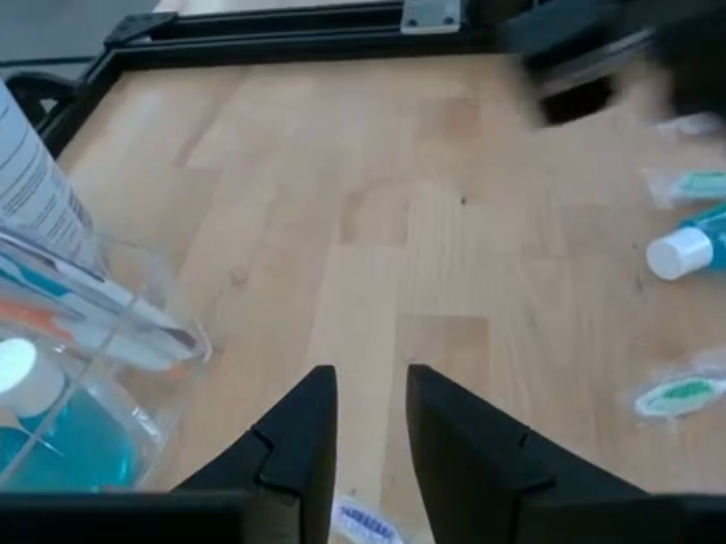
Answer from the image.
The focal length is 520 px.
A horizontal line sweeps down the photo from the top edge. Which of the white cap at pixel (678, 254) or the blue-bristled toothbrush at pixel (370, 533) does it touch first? the white cap
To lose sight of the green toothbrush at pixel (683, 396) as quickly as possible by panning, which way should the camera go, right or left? left
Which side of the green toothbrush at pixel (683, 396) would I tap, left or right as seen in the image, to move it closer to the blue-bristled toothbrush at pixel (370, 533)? right
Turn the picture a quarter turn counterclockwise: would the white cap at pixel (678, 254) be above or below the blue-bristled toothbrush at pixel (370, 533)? above
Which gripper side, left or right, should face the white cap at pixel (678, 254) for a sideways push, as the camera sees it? right
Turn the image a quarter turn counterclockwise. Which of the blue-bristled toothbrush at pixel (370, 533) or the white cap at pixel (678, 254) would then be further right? the blue-bristled toothbrush
